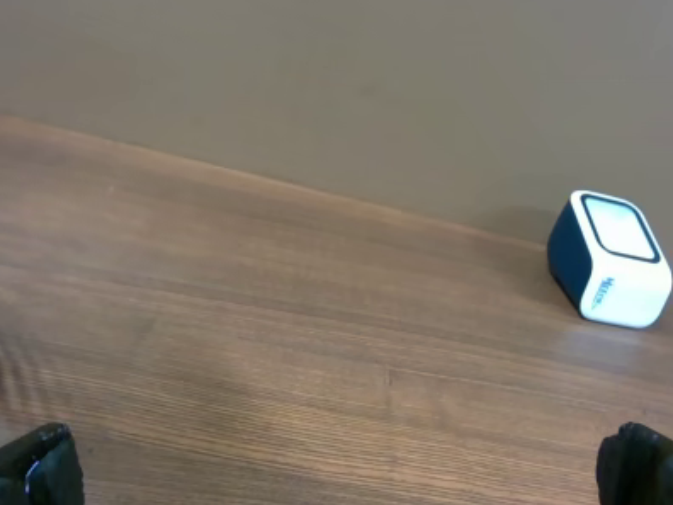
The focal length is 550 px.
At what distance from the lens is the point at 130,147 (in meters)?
0.595

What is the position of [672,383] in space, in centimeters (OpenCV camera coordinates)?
(28.9, 11.3, 46.4)

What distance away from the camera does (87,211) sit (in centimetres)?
46.5

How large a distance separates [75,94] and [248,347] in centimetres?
37.4

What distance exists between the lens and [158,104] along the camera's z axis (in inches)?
22.90

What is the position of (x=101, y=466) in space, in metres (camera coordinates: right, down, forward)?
(-0.115, 0.105, 0.270)

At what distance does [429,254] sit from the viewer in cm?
55.6

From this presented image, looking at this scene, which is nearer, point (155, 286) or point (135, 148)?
point (155, 286)

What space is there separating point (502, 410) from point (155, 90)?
45.4 centimetres

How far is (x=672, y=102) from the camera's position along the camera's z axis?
22.57 inches

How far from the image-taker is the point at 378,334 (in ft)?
1.380

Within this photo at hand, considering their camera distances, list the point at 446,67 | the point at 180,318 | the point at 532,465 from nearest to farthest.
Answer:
the point at 532,465, the point at 180,318, the point at 446,67

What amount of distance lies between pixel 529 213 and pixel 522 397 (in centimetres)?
29.8

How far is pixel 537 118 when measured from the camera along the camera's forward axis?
0.584m

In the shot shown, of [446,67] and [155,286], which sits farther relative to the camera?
[446,67]

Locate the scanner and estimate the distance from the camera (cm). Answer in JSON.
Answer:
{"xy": [610, 257], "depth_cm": 50.9}

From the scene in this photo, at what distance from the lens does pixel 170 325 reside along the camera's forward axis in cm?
37.1

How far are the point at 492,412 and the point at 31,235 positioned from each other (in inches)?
14.17
